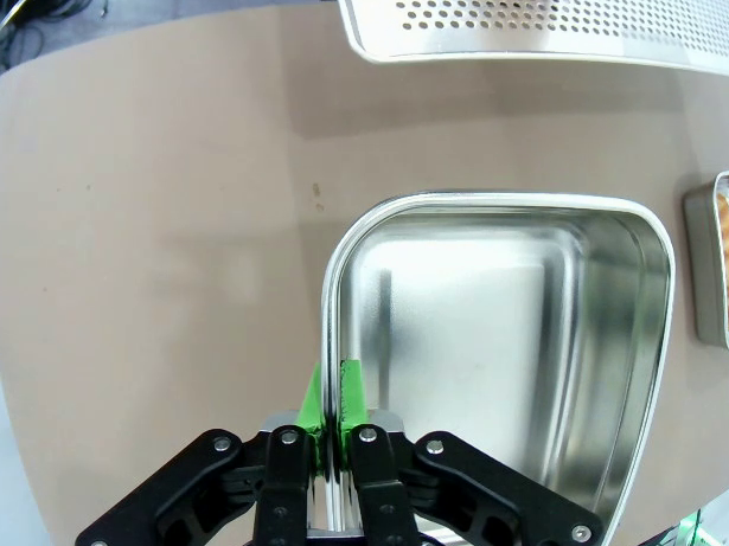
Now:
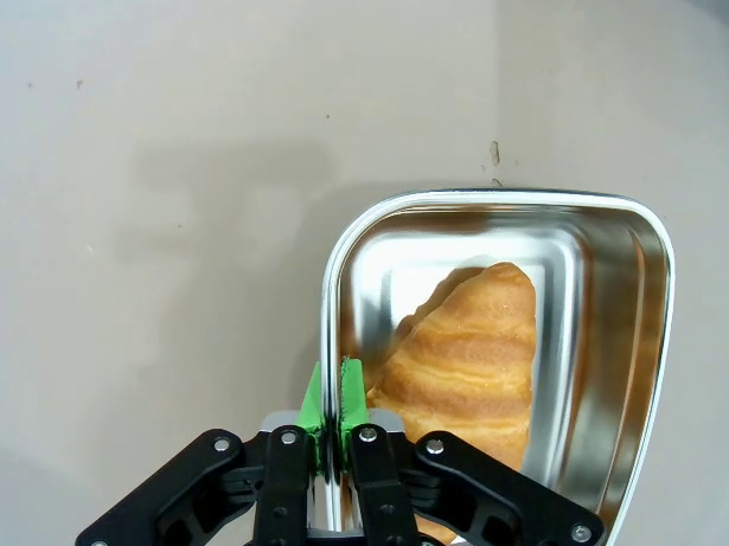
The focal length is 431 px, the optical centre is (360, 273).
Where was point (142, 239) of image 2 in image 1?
[137, 269]
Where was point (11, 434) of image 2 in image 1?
[61, 408]
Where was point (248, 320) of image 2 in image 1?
[197, 303]
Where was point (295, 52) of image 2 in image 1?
[201, 158]
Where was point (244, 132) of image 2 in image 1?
[182, 204]
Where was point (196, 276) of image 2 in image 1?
[167, 284]
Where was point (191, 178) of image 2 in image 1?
[158, 232]
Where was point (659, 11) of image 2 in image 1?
[429, 64]
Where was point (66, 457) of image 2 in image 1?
[99, 414]
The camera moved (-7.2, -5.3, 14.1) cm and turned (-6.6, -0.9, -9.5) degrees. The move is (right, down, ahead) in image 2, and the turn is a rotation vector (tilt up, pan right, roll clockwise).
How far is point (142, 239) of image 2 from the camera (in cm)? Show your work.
In image 1: (137, 269)
Lens distortion: too large to triangulate
Depth ≈ 16.7 cm
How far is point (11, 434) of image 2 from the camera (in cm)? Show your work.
In image 1: (61, 408)
Lens distortion: too large to triangulate
Depth ≈ 17.4 cm
